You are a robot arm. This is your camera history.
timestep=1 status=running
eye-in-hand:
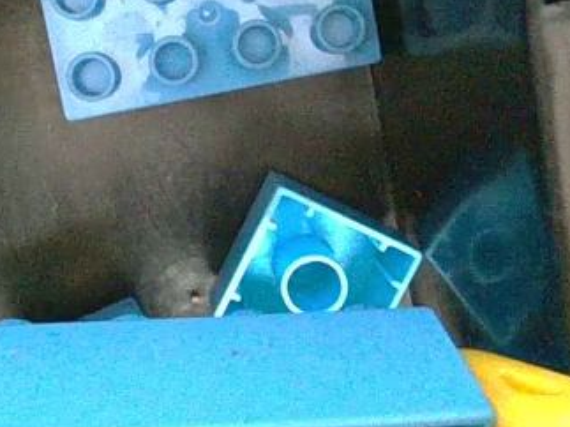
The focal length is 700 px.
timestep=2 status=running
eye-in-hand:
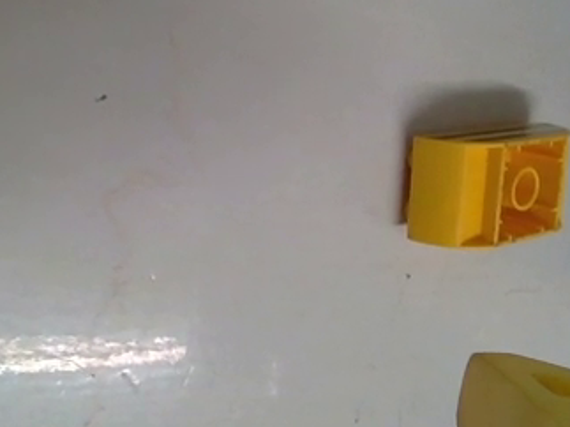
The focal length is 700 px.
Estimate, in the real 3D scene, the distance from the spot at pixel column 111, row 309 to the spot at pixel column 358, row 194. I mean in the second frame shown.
roughly 0.081 m

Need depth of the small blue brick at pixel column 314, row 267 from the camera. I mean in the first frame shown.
0.142 m.

